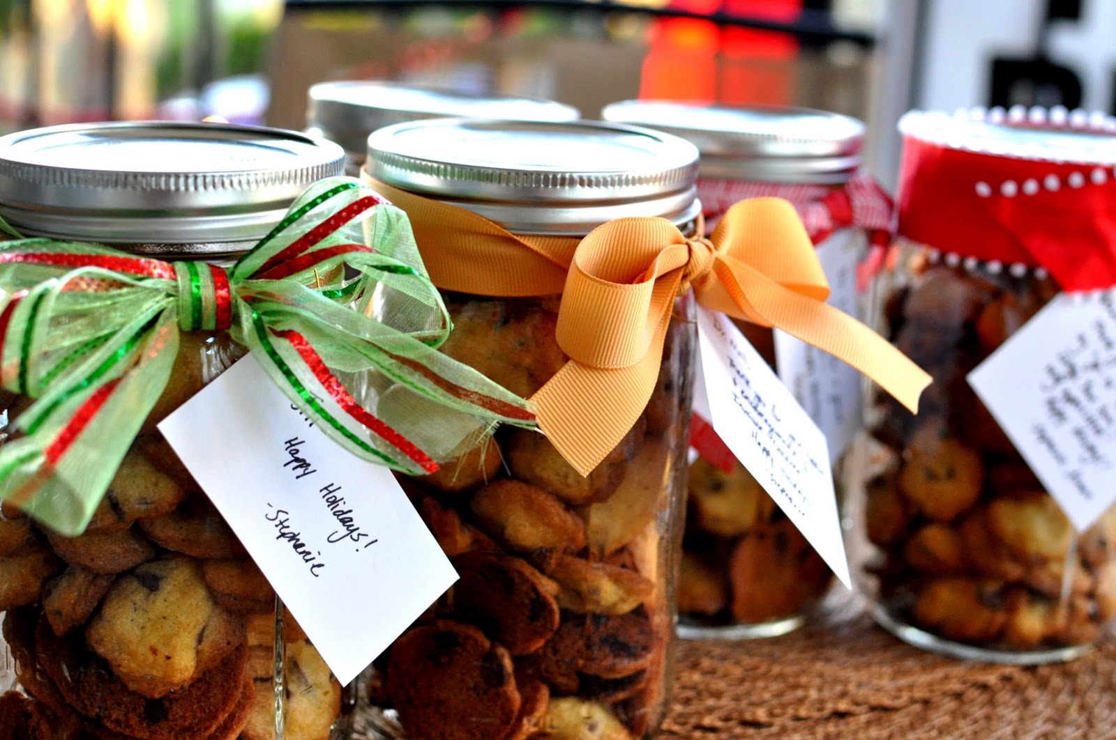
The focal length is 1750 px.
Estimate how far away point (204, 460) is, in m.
0.43
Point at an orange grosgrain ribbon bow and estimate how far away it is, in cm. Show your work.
Location: (642, 300)
Edges: (432, 278), (928, 375)
Size in pixels = √((928 − 432)² + (375 − 278)²) = 505 px
Actual size ≈ 13.6 cm
Distance = focal length × actual size ÷ size in pixels = 1750 × 13.6 ÷ 505 = 47.1 cm
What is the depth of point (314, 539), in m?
0.45
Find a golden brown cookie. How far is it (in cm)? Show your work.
Location: (162, 628)
Edges: (87, 640), (241, 617)
Size in pixels = √((241 − 87)² + (640 − 617)²) = 156 px
Actual size ≈ 3.9 cm
Distance = focal length × actual size ÷ size in pixels = 1750 × 3.9 ÷ 156 = 43.8 cm
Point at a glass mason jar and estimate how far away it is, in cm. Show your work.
Location: (725, 497)
Edges: (752, 635), (779, 109)
Size in pixels = √((779 − 752)² + (635 − 109)²) = 527 px
Actual size ≈ 18.6 cm
Distance = focal length × actual size ÷ size in pixels = 1750 × 18.6 ÷ 527 = 61.8 cm
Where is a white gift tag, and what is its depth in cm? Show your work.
Location: (310, 516)
Edges: (204, 389), (404, 628)
Size in pixels = √((404 − 204)² + (628 − 389)²) = 312 px
Actual size ≈ 8.0 cm
Distance = focal length × actual size ÷ size in pixels = 1750 × 8.0 ÷ 312 = 44.9 cm
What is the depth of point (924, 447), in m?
0.61
